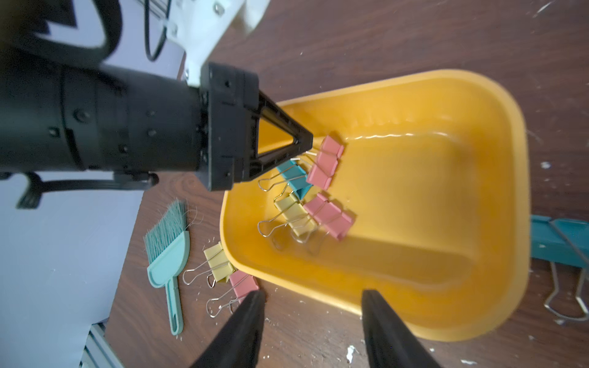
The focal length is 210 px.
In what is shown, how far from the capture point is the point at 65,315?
439mm

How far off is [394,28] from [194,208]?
401 mm

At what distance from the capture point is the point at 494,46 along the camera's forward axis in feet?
0.649

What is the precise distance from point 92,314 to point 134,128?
2.001 ft

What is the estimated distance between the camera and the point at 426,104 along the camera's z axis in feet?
0.566

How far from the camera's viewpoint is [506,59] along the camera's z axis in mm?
190

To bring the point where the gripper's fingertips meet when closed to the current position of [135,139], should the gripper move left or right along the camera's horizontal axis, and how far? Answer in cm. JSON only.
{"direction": "left", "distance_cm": 9.3}

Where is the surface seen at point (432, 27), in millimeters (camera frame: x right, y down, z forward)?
(147, -167, 233)

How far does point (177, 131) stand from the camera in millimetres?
123

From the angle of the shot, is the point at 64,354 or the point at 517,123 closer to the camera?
the point at 517,123

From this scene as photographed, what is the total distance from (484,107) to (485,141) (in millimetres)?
30

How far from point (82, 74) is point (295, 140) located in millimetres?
140

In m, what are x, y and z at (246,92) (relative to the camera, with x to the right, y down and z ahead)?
(-0.035, -0.054, 0.128)

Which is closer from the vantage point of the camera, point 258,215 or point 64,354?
point 258,215

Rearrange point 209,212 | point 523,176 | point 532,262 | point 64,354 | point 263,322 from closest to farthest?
point 263,322, point 523,176, point 532,262, point 209,212, point 64,354

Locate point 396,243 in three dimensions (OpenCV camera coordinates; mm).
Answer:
(89, 51, 196)

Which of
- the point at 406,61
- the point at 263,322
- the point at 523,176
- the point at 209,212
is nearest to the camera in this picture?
the point at 263,322

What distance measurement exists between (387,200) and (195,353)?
332mm

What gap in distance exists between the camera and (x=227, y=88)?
118 millimetres

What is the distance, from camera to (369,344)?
8.7 cm

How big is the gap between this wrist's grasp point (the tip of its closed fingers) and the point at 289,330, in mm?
170

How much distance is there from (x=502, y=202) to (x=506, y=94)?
6.4cm

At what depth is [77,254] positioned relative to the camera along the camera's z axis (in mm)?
432

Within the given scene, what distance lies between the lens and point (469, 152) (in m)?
0.183

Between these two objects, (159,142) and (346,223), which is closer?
(159,142)

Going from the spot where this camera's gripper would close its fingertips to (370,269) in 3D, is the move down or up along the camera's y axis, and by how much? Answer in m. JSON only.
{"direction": "down", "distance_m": 0.026}

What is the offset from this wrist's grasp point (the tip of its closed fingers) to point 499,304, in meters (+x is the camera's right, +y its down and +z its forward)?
(0.104, 0.009, 0.014)
